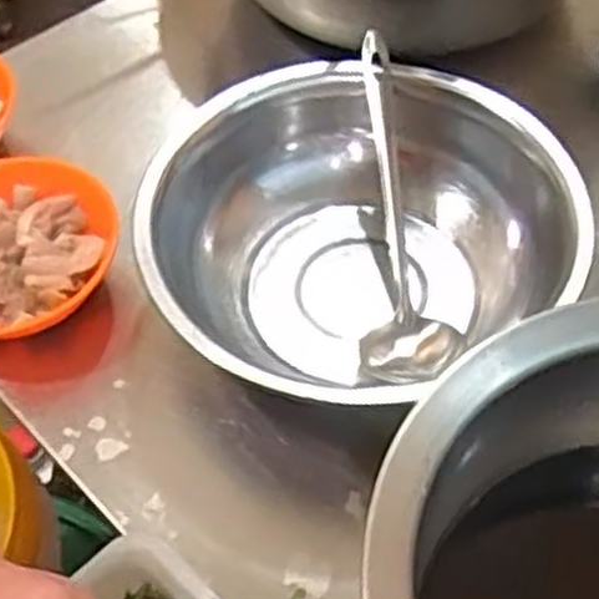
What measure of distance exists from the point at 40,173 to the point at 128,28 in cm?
26.7

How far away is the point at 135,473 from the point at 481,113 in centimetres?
33.9

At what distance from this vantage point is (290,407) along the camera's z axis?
0.608 m

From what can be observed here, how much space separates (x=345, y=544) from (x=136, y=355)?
193 millimetres

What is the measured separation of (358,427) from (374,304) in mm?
99

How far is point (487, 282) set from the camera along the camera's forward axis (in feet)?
2.173

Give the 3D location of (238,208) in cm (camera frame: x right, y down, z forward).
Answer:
(-3.9, -5.9, 62.3)

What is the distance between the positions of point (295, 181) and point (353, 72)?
3.49 inches

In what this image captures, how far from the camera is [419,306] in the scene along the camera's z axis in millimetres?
661

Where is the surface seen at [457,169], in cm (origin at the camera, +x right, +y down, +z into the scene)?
(11.3, -9.2, 67.0)

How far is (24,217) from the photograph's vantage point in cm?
67.0

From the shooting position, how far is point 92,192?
68.3cm

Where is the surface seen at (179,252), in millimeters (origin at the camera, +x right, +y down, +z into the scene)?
(-77, -31, 620)

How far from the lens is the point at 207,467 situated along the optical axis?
59.4 cm

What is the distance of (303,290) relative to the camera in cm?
66.0

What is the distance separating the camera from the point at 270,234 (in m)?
0.683

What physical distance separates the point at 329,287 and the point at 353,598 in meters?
0.222

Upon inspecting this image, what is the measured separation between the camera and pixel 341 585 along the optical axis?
1.765 feet
